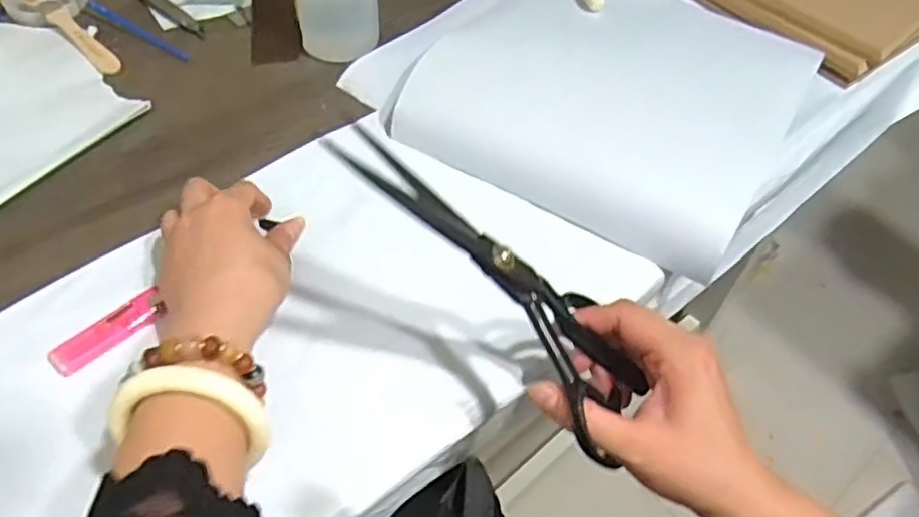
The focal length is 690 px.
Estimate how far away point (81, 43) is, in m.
0.630
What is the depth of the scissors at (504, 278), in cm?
37.3
